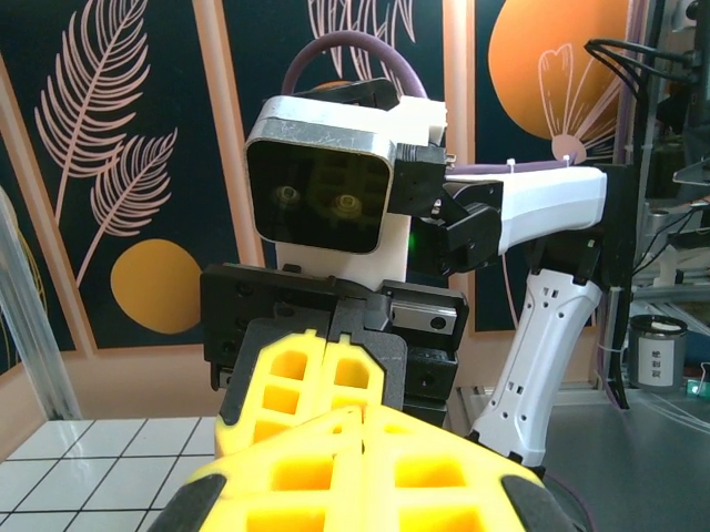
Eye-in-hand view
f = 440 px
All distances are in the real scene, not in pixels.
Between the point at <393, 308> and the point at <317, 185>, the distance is 0.060 m.
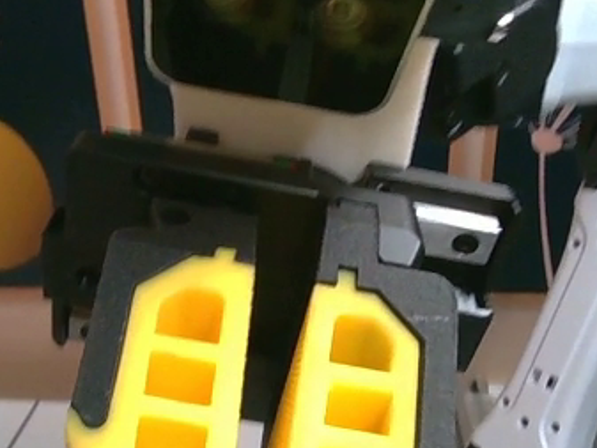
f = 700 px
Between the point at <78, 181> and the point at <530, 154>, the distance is 0.621 m.
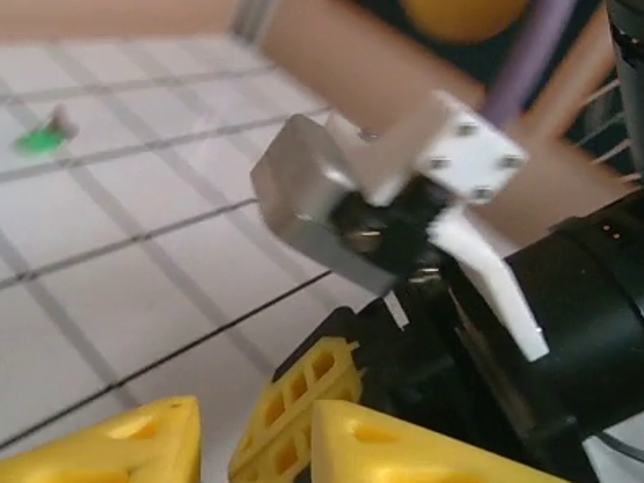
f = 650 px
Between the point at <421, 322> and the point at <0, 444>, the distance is 0.249 m.
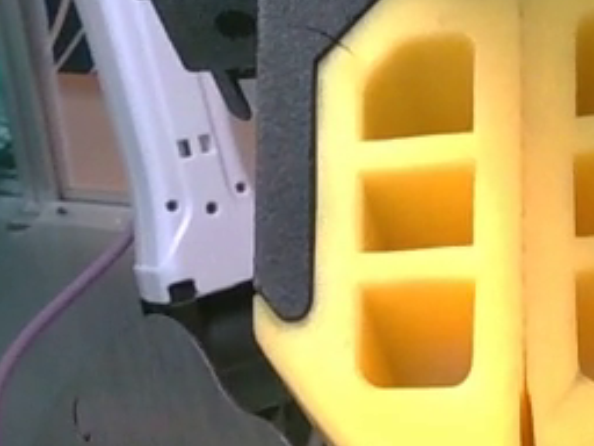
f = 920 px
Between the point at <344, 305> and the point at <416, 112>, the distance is 0.023 m.
